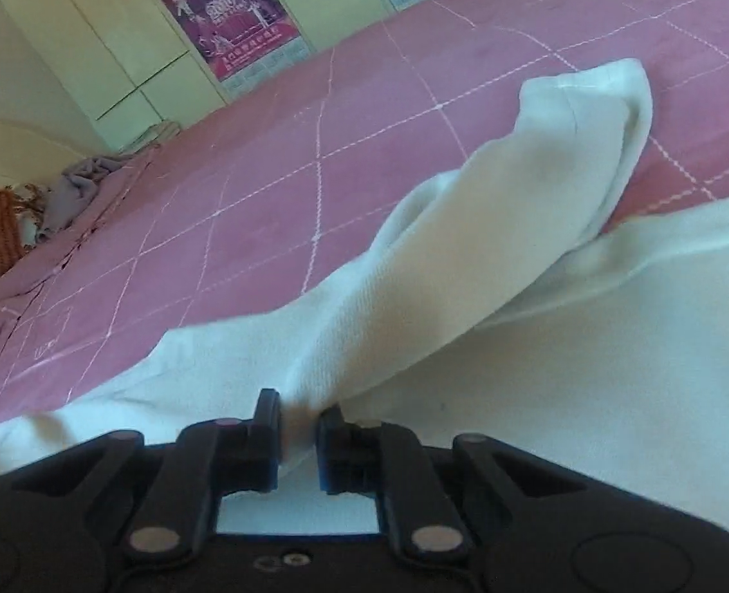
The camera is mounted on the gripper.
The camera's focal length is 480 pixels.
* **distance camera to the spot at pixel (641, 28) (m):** 0.42
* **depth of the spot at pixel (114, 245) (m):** 0.74
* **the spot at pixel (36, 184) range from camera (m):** 1.38
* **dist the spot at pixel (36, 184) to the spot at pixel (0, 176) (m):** 0.15
